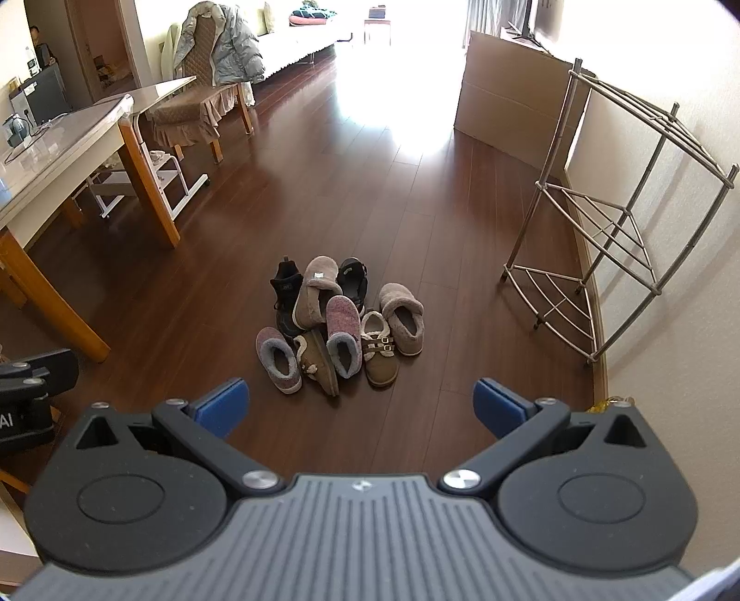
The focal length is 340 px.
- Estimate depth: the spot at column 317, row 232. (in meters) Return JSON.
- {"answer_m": 1.46}
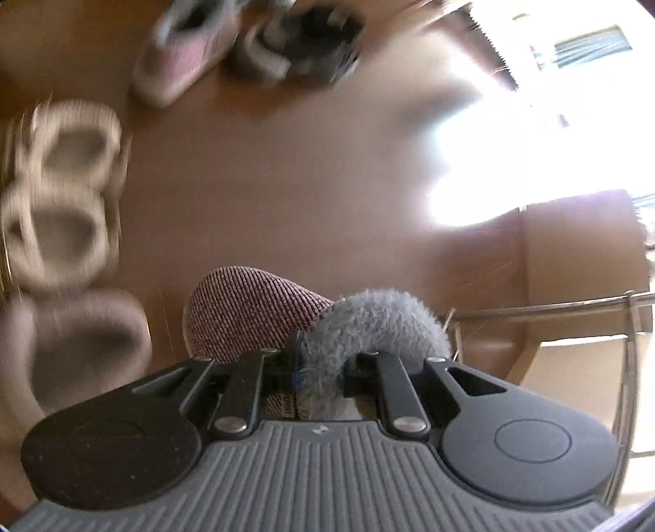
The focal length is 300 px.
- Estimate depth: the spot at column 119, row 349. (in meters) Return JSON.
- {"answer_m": 0.22}
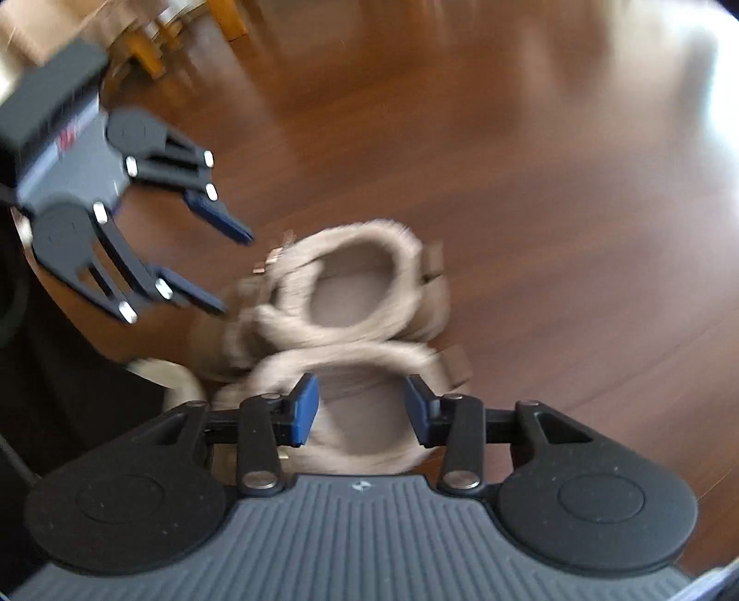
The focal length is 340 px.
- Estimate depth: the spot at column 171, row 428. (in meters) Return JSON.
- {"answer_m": 0.08}
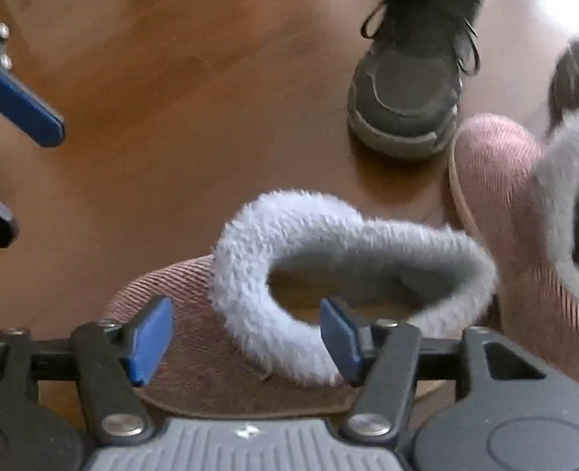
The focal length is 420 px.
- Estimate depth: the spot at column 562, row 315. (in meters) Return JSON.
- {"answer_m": 0.21}
